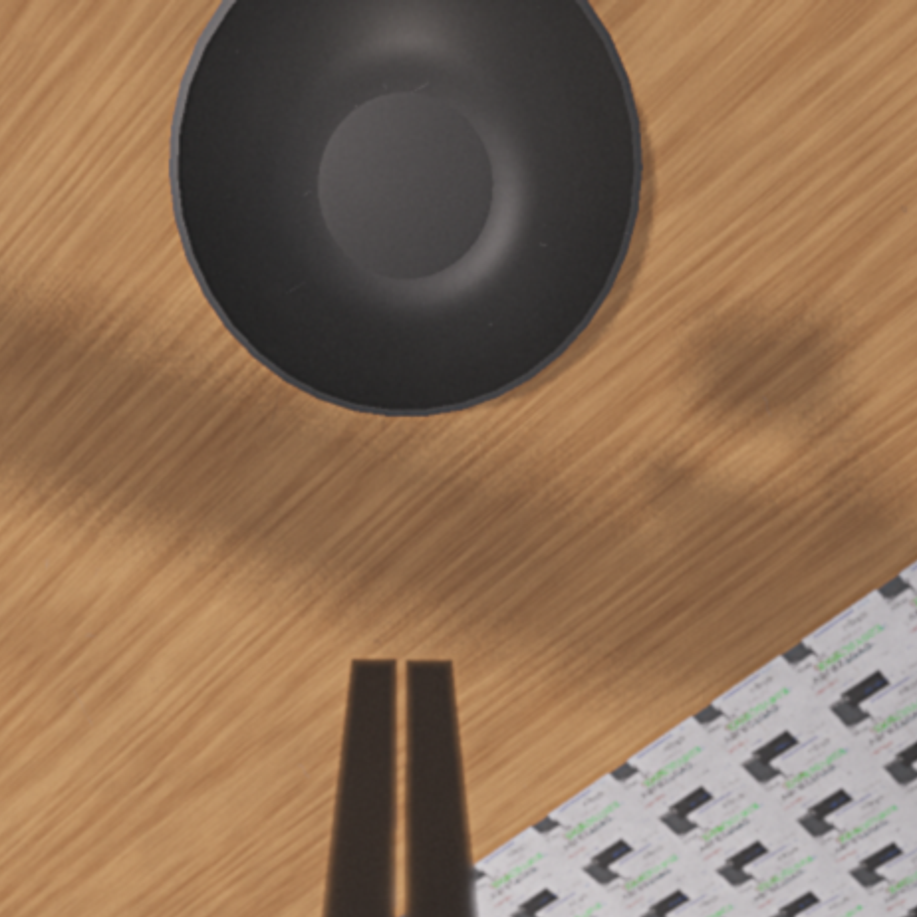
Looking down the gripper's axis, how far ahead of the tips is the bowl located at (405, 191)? 0.265 m
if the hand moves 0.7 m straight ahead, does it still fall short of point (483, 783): no
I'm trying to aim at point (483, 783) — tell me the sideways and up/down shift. 0.044 m to the right, 0.261 m down
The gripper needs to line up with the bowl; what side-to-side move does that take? 0.001 m to the right
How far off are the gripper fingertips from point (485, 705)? 0.347 m
